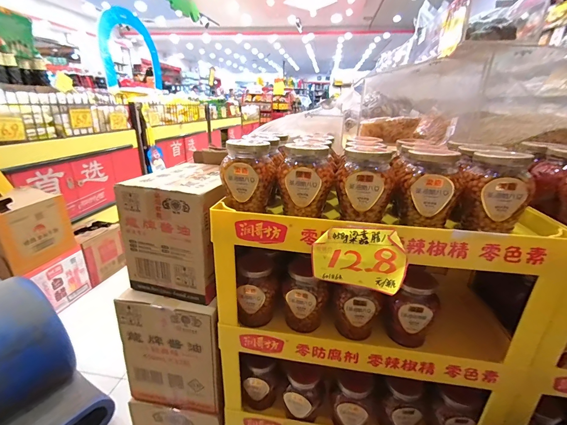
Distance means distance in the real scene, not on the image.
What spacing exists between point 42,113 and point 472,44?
1.714 metres

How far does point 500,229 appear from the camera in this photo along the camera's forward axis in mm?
427

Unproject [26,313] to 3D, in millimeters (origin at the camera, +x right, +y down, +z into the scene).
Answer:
(-648, 255, 717)

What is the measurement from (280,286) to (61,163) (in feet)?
4.971

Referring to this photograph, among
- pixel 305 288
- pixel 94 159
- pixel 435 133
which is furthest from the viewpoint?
pixel 94 159

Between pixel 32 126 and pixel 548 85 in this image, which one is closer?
pixel 32 126

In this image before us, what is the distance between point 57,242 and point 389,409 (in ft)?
4.552

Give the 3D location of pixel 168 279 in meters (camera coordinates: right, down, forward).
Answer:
(-0.221, 0.128, 0.547)

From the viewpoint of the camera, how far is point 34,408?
725mm

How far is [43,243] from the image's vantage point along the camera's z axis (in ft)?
3.850

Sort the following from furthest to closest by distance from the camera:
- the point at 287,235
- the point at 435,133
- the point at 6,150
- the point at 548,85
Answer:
the point at 548,85
the point at 6,150
the point at 435,133
the point at 287,235

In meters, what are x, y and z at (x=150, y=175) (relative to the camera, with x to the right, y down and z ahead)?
(-0.262, -0.072, 0.561)

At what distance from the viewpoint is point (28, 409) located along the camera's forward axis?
0.713 meters

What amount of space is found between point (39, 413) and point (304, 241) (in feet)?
2.819

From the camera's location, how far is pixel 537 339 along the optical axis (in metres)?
0.444

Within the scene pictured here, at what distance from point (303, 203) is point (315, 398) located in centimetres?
41.4

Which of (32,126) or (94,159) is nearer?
(32,126)

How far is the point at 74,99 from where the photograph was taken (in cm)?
149.0

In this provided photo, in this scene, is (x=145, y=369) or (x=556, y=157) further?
(x=145, y=369)

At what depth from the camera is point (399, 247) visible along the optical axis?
1.331ft

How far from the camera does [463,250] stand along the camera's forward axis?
0.404 meters

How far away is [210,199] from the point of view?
0.486 metres

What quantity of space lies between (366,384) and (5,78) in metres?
2.835
